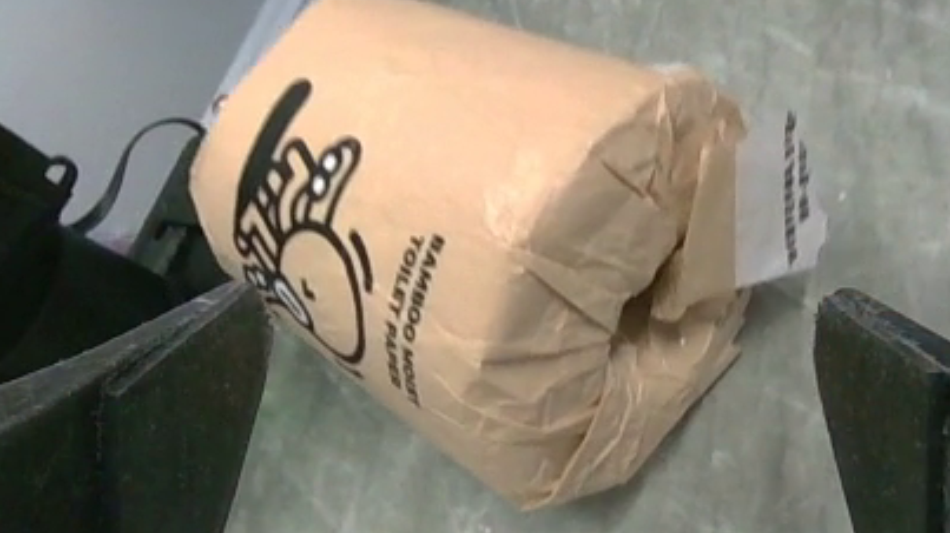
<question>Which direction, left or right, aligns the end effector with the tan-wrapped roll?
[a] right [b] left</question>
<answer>[b]</answer>
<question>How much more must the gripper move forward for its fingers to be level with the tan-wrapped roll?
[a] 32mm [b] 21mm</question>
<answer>[a]</answer>
